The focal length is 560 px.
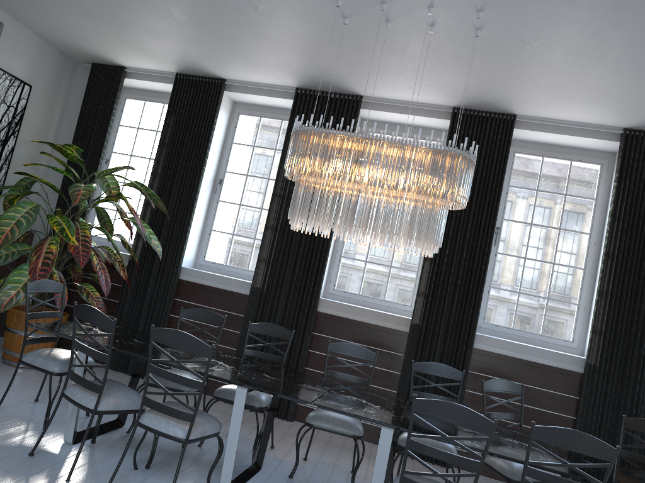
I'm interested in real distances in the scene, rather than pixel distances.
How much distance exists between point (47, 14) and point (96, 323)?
140 inches

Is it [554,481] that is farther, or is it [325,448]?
[325,448]

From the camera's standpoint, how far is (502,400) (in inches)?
197

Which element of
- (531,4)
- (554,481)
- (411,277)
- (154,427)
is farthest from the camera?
(411,277)

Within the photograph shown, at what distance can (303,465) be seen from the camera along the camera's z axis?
13.9ft

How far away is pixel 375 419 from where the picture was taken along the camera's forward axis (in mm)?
3111

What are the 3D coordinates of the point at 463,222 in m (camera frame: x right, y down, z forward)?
(1.33, 0.03, 5.28)

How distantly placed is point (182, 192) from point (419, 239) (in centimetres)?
331

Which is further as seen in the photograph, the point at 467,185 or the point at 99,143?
the point at 99,143

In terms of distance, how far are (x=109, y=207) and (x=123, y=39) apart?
2104 mm

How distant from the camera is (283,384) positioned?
3.53m

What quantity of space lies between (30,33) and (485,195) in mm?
5003

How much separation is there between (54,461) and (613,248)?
15.2 feet

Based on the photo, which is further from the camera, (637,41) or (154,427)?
(637,41)

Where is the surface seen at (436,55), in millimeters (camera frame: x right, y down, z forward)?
(896, -1295, 4398)

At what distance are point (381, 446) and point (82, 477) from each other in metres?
1.72

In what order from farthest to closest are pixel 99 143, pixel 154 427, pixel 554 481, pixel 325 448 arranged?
pixel 99 143 → pixel 325 448 → pixel 154 427 → pixel 554 481

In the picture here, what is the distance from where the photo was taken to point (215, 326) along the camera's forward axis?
577 centimetres

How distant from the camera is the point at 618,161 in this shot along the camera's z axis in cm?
503

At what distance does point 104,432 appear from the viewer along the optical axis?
397 cm

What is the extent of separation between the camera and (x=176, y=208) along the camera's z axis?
5984 millimetres

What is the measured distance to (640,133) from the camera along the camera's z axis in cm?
499

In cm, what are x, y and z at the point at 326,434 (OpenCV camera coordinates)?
(4, 201, 521)
